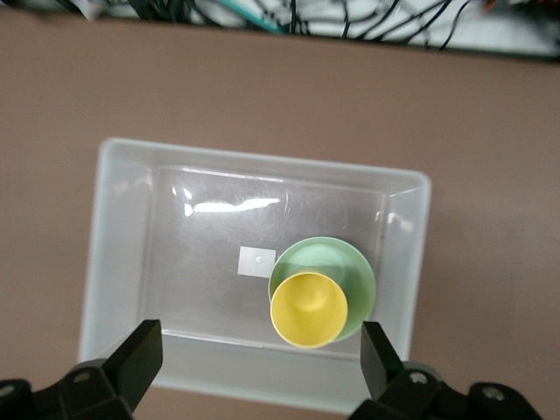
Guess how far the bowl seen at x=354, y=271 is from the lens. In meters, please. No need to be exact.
about 0.40 m
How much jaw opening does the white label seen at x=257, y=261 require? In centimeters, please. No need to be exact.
about 4 cm
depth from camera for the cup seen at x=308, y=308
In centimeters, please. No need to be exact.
about 37 cm
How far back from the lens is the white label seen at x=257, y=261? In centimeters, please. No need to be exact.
about 43 cm
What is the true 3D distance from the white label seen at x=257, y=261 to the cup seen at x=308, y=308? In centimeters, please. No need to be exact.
about 9 cm
